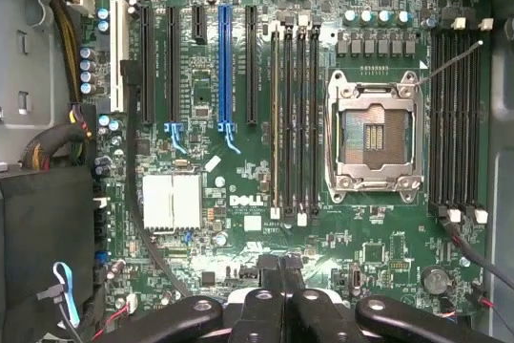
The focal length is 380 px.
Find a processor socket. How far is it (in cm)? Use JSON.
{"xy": [374, 120], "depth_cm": 29.2}
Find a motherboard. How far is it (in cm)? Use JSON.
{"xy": [298, 134], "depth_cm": 29.2}
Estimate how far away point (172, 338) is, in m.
0.088
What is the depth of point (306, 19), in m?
0.275
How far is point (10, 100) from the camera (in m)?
0.228
